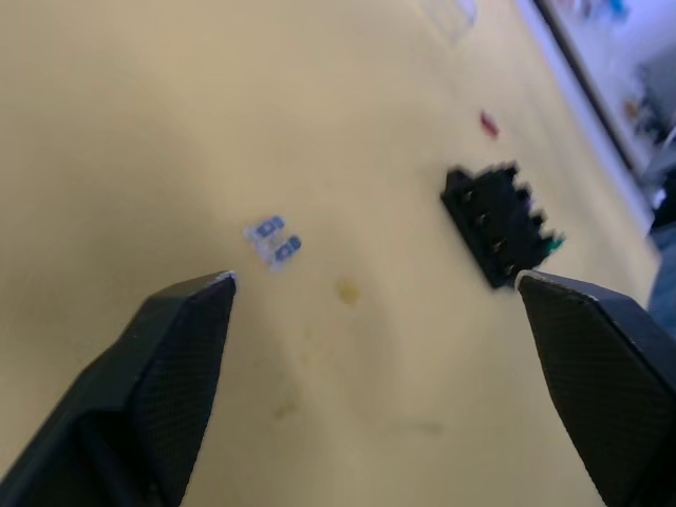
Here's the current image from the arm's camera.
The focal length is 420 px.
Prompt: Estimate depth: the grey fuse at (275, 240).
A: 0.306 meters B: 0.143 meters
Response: B

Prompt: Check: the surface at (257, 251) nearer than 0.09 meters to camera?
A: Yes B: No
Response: B

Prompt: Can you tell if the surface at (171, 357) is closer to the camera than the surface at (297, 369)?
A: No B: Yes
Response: B

